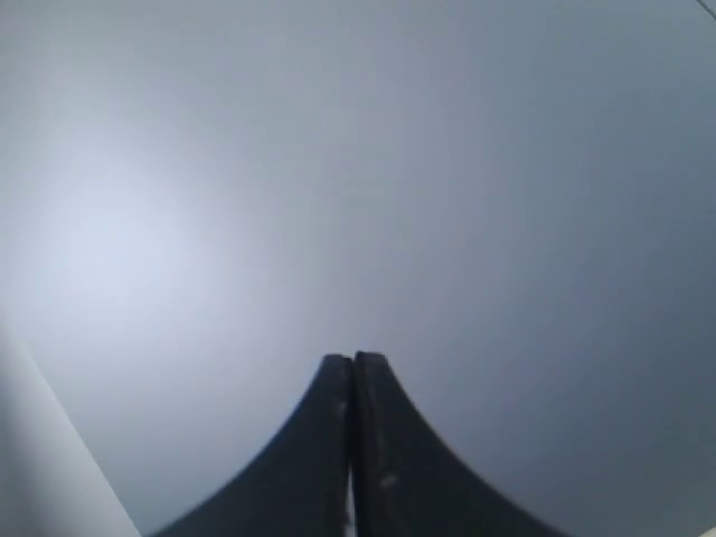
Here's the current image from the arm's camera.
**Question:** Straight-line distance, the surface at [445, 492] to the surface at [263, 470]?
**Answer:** 0.9 inches.

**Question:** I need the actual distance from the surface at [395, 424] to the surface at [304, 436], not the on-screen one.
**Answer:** 0.6 inches.

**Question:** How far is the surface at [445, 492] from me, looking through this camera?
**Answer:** 2.7 inches.

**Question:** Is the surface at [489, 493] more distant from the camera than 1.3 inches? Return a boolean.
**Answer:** True

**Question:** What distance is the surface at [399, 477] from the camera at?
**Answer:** 2.8 inches.

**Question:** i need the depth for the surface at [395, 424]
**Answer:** 3.4 inches.

